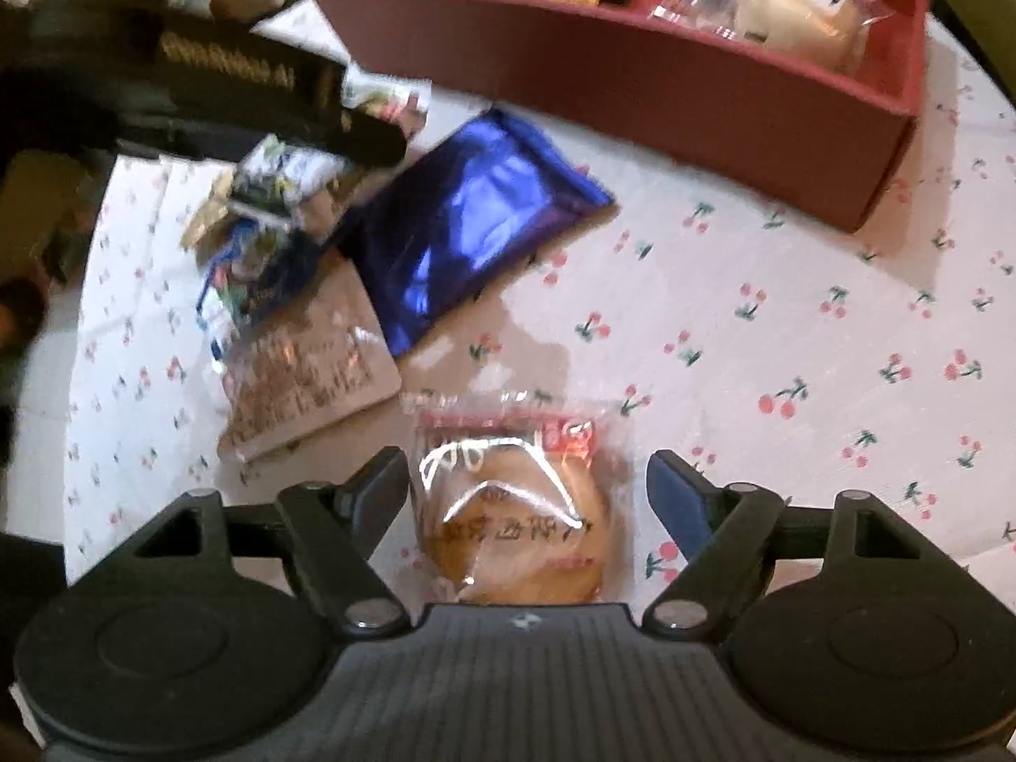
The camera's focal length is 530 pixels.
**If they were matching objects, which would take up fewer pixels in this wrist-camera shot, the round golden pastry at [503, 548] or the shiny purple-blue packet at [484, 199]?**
The shiny purple-blue packet.

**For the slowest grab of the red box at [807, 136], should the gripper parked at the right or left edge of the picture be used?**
Left.

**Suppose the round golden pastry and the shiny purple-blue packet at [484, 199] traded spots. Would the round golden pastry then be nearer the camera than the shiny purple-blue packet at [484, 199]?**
No.

